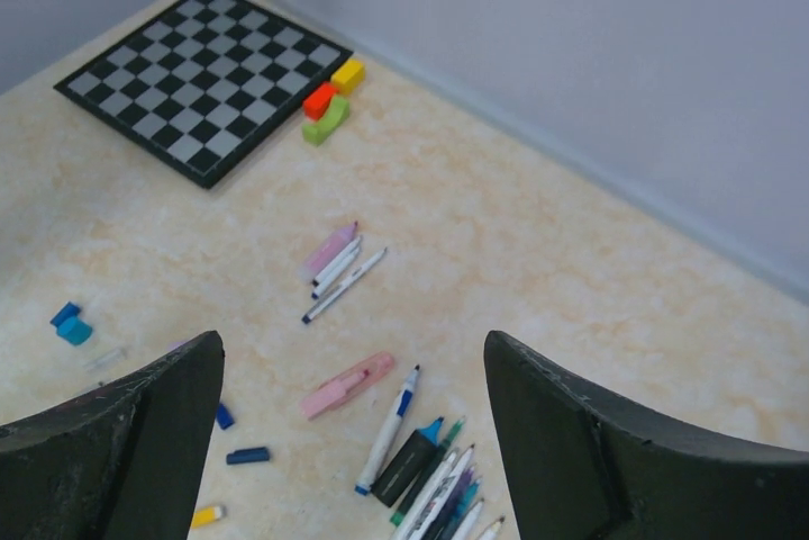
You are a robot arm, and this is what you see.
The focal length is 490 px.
Distance from the claw tips to the pink highlighter seen at (336, 393) is estimated at 36.3 cm.
From the fingertips, the distance to the white pen seen at (365, 267) comes to 42.7 cm.
